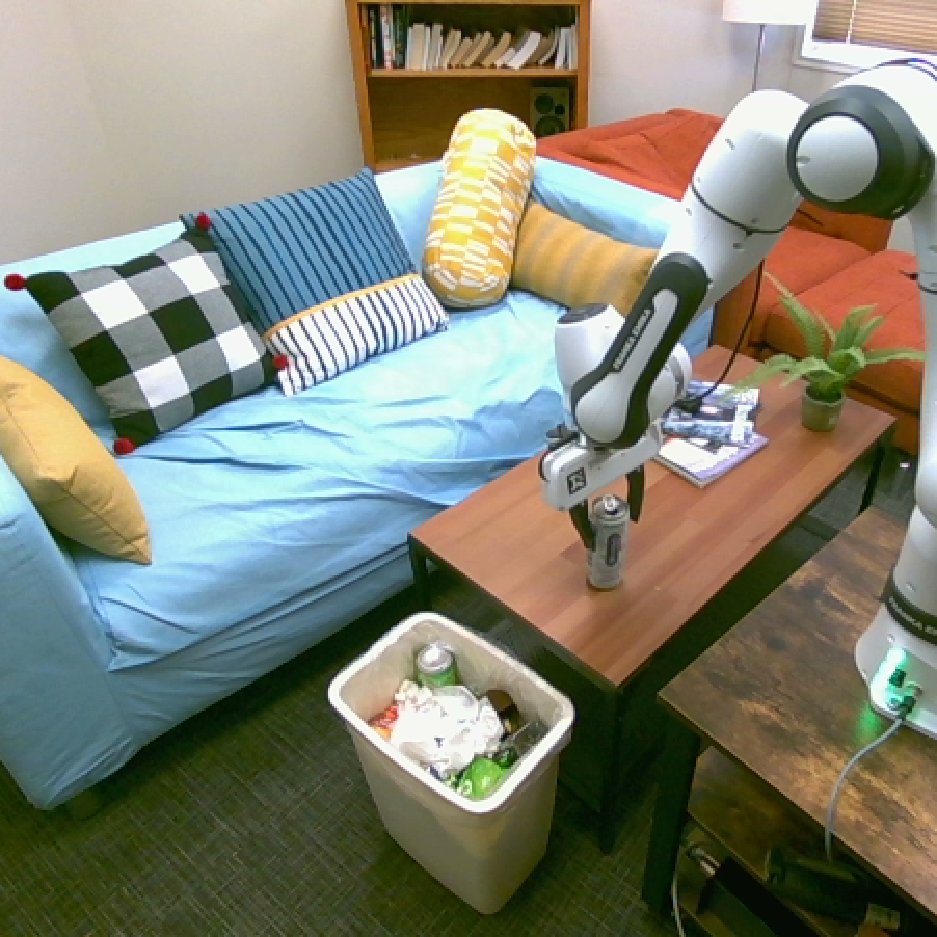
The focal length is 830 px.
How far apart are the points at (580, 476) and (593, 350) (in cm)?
18.2
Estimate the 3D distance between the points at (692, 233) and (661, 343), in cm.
11.7
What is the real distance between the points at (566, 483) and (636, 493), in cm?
15.1
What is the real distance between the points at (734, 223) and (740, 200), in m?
0.03
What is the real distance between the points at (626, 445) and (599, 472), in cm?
17.6
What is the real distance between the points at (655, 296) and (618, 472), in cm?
35.3
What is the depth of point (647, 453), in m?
1.18
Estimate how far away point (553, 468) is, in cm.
108.6
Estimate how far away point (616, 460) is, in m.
1.15
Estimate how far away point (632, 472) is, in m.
1.19
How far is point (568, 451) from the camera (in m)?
1.10
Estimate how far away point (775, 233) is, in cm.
83.8
